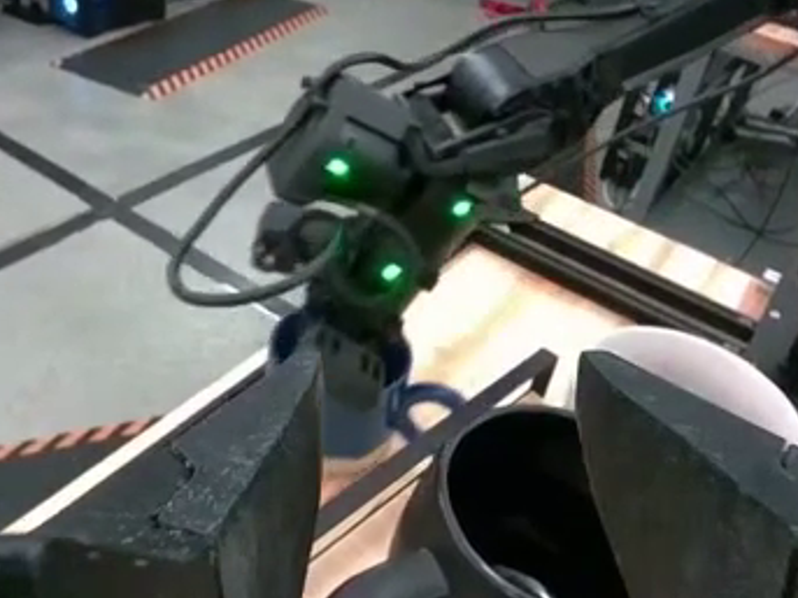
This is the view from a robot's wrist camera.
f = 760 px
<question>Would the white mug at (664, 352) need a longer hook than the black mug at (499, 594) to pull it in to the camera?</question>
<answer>yes</answer>
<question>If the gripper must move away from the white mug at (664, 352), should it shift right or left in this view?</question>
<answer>left</answer>
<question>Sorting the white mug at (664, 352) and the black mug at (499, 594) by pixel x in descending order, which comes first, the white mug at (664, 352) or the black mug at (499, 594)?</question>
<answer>the white mug</answer>
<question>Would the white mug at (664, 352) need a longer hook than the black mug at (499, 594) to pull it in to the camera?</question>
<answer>yes</answer>
